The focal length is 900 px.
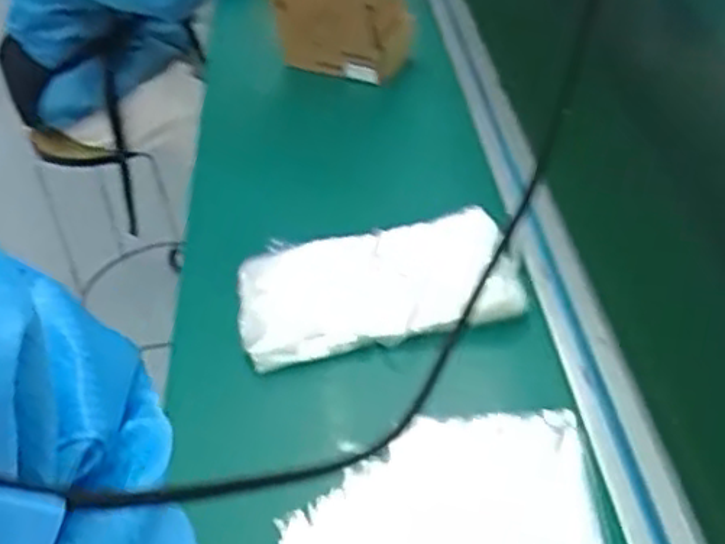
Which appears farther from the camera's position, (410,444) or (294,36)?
(294,36)

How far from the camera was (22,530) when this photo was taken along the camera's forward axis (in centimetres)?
16.4

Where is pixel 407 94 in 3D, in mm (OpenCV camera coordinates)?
(54, -215, 1084)

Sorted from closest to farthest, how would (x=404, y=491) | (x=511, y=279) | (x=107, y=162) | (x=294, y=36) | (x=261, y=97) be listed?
1. (x=404, y=491)
2. (x=511, y=279)
3. (x=294, y=36)
4. (x=261, y=97)
5. (x=107, y=162)

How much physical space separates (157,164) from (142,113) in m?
0.10

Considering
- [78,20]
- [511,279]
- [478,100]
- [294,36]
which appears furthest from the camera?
[78,20]

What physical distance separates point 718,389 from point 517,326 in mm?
1011

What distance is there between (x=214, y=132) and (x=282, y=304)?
76.1 centimetres

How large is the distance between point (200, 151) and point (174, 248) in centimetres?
34.3

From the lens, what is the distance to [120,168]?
5.422ft

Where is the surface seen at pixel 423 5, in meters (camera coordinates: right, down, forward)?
(0.080, -0.353, 1.177)

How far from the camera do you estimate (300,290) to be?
0.72 m

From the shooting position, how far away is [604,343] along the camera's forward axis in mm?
715

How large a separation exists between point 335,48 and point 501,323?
0.44 m

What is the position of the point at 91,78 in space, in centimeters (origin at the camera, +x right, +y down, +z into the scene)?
(-45.6, -32.5, 150.9)

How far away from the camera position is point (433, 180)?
1.14 m

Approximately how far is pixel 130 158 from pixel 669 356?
1004mm

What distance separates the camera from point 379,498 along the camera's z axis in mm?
603

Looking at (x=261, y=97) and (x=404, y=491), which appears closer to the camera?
(x=404, y=491)

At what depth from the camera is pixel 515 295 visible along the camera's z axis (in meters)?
0.71

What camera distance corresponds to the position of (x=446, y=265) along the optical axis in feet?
2.36

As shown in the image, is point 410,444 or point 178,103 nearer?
point 410,444

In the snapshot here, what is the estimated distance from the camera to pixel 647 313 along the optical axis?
1.56 metres
